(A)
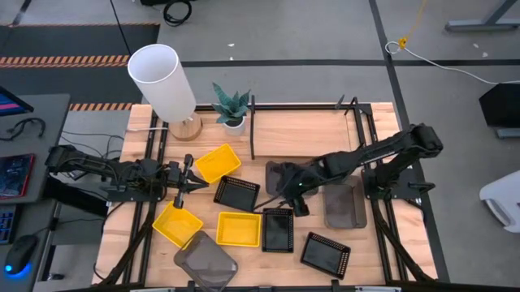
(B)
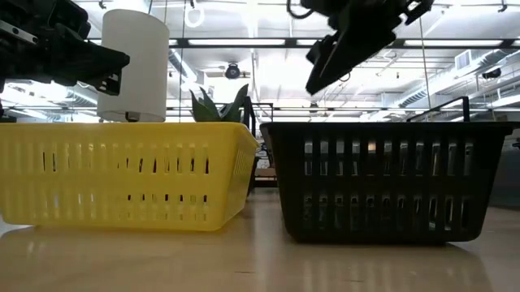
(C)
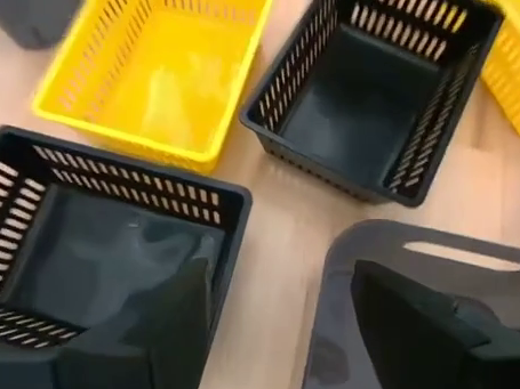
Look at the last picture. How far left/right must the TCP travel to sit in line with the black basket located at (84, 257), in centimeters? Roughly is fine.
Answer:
left 12 centimetres
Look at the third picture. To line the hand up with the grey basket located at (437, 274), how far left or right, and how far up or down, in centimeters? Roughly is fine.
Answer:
right 11 centimetres, down 7 centimetres
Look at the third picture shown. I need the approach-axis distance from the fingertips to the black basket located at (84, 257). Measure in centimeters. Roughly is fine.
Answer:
12 centimetres
